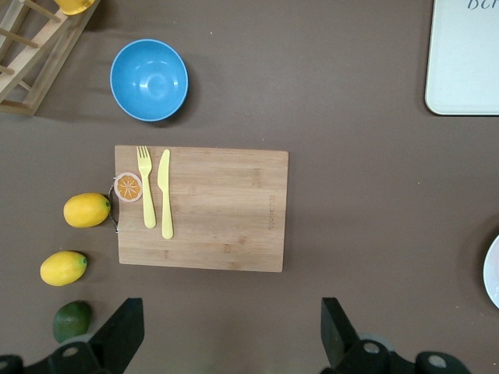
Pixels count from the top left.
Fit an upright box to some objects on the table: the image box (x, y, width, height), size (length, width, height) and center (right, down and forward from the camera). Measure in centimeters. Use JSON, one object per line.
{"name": "blue bowl", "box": [110, 39, 78, 83], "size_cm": [13.1, 12.5, 4.9], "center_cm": [-17.4, -18.6, 54.1]}
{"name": "yellow lemon", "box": [63, 192, 48, 36], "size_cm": [7.5, 6.1, 6.1], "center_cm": [-29.9, 4.0, 57.4]}
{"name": "yellow lemon", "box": [40, 251, 47, 35], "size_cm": [7.3, 6.1, 6.2], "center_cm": [-35.6, 15.4, 59.3]}

